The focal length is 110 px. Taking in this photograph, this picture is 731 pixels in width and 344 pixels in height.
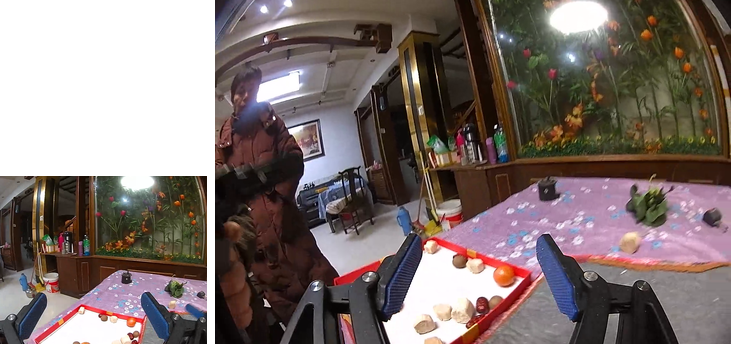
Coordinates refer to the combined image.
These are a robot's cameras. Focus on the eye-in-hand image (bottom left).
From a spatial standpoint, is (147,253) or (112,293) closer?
(112,293)

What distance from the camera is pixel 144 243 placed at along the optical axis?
148.7 cm

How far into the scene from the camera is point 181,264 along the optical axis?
1255 mm

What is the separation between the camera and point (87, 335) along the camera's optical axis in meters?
0.292

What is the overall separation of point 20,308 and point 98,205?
6.784 ft

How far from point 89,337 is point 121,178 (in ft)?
6.035

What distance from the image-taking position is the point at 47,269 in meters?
2.068

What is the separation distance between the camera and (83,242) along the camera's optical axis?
166.1 cm

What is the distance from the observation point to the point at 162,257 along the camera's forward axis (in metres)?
1.404

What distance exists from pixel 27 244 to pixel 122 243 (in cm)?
427.4

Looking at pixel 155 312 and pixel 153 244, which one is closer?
pixel 155 312

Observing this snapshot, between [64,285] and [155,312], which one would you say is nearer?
[155,312]

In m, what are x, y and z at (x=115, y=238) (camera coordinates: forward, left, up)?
(1.609, -0.172, 0.309)

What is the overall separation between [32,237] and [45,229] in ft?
1.388

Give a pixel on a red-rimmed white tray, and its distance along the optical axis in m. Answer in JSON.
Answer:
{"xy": [92, 309], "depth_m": 0.422}

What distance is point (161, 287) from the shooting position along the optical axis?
629 millimetres

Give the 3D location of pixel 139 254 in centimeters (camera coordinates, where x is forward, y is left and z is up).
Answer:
(151.9, -50.6, 7.7)

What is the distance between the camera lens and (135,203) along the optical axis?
4.515ft
